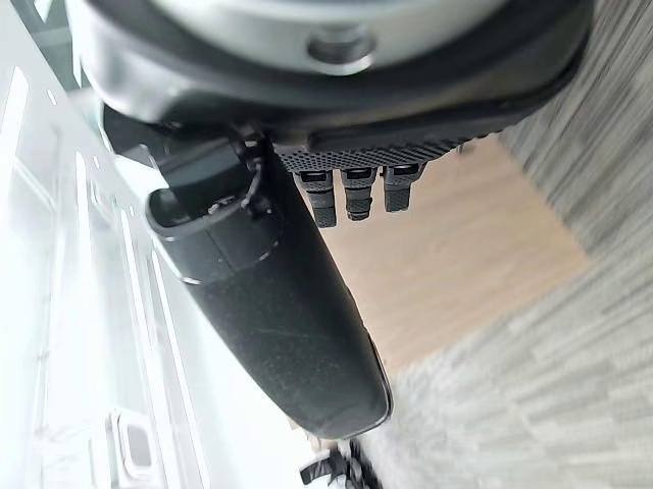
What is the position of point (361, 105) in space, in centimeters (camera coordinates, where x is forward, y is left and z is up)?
(5.2, -0.6, 2.5)

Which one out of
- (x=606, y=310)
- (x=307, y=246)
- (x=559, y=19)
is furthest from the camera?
(x=606, y=310)

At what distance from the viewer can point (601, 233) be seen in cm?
72.0

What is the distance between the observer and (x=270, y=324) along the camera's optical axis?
0.07 metres

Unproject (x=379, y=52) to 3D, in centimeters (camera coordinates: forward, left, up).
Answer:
(4.7, -0.8, 3.1)

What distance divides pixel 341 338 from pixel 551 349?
1244mm

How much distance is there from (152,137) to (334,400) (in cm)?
7.7

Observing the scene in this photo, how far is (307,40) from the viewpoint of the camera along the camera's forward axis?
46 millimetres

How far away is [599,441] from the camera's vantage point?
3.176 feet

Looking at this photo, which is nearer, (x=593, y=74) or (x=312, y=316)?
(x=312, y=316)

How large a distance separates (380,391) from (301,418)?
2.5 cm

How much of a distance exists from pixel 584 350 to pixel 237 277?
1.19 m

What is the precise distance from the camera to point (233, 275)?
0.06 m

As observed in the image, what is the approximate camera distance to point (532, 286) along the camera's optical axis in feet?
2.13

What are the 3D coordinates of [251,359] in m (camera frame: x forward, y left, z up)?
(0.075, 0.018, -0.025)

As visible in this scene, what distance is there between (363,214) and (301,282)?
4.93 inches

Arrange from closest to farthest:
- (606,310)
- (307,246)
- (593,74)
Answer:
(307,246), (593,74), (606,310)

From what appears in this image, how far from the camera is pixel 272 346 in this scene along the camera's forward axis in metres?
0.07

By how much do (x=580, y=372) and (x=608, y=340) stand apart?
0.608 ft

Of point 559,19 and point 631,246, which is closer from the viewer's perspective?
point 559,19

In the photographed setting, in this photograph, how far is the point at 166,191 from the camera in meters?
0.06

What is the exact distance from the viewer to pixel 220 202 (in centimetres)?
6.0

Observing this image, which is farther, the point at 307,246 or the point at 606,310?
the point at 606,310
